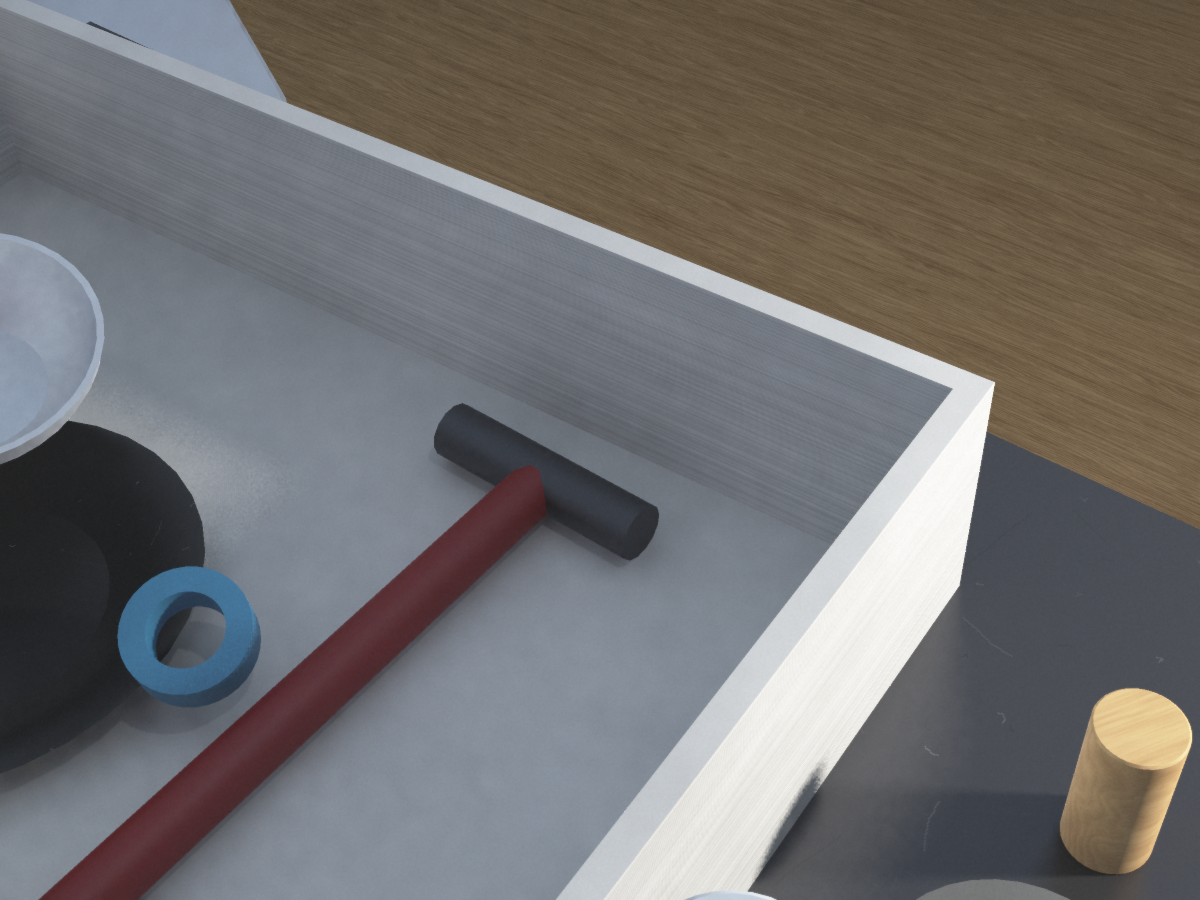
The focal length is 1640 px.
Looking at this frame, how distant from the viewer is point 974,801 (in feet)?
2.078

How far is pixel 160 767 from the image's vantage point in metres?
0.657

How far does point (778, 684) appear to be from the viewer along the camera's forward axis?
0.541 metres

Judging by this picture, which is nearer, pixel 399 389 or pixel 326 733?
pixel 326 733

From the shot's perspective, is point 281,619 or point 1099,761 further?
point 281,619

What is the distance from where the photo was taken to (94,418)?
80.2 centimetres

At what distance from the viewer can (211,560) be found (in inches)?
28.89

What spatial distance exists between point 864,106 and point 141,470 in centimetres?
201.4

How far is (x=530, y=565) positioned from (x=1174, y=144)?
2.037 meters

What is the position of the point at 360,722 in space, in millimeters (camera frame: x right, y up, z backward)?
(-97, -111, -668)

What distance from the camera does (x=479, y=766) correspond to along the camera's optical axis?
0.651m

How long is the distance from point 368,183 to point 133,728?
267 mm

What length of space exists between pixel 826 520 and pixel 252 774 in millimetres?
264

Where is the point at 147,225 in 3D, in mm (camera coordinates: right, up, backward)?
(-249, 124, -905)

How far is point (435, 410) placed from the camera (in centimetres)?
79.6

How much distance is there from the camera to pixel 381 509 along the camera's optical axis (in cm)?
75.1

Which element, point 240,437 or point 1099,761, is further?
point 240,437
